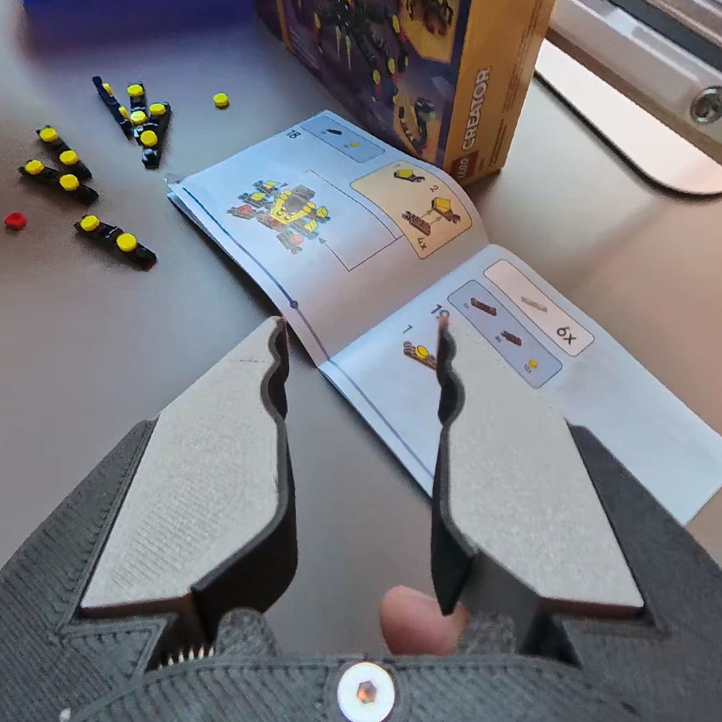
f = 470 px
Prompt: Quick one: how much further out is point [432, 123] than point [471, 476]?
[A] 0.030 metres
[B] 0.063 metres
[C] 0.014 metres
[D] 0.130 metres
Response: [D] 0.130 metres

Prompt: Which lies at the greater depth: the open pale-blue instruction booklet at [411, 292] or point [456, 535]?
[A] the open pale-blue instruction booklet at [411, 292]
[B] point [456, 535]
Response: [A] the open pale-blue instruction booklet at [411, 292]

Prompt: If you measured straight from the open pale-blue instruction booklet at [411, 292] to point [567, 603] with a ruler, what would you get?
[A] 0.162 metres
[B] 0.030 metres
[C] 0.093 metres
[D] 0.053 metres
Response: [A] 0.162 metres

